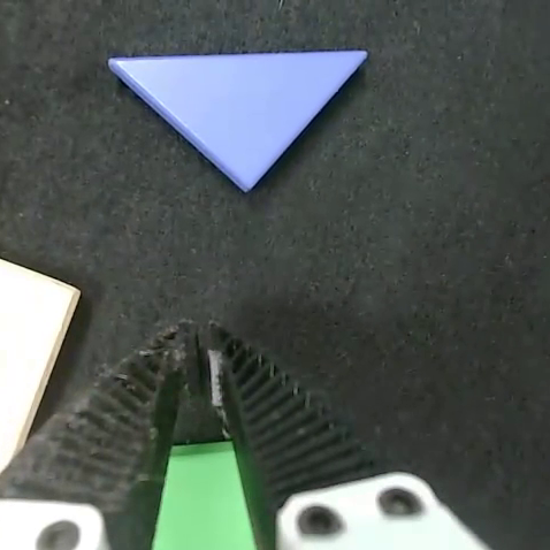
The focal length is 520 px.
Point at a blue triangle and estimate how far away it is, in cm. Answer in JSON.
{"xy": [241, 104], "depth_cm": 13.5}
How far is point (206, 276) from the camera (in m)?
0.14
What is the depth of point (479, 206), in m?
0.15
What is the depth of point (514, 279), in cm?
15.2
